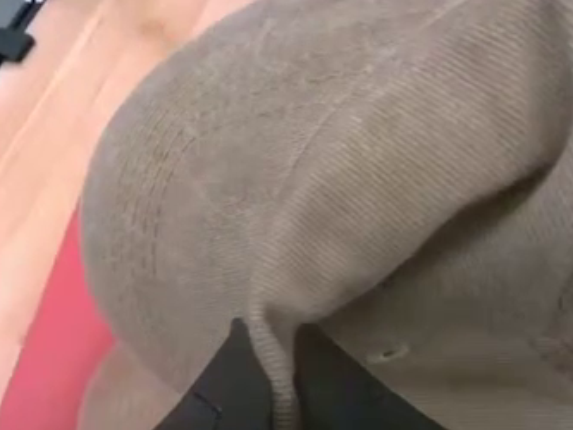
**Question:** distance the point at (339, 28) and the hat near (446, 164)
Give it in cm.
**Answer:** 3.4 cm

**Question:** What's the camera depth reading for the point at (38, 265) in cm?
**Answer:** 30.8 cm

**Question:** Give the depth of the point at (339, 28) relative to the camera. Give it in cm.
**Answer:** 10.8 cm

